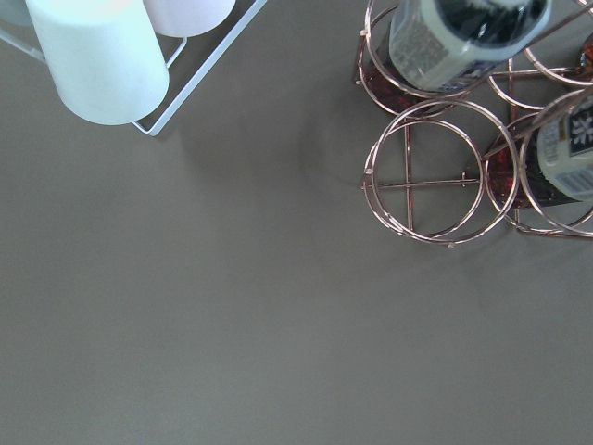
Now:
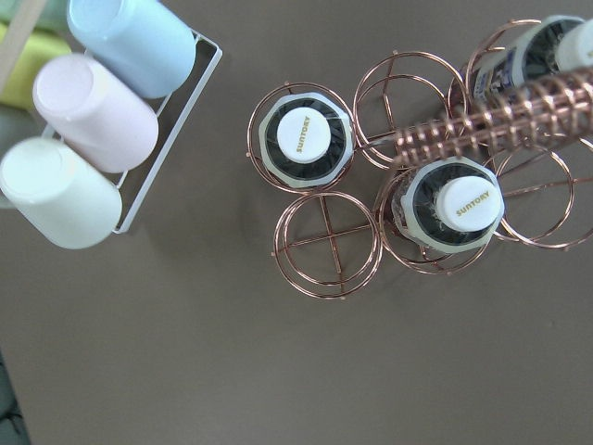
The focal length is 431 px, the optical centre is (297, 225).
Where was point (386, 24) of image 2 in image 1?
out of view
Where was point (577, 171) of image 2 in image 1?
out of view
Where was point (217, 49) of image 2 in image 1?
out of view
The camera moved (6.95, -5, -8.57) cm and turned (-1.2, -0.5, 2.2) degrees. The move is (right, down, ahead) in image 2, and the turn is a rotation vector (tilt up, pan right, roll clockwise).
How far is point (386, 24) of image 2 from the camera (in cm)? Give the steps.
In image 1: out of view, so can't triangulate
Depth ≈ 43.1 cm
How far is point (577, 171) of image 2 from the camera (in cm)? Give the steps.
In image 1: out of view, so can't triangulate
Depth ≈ 42.4 cm
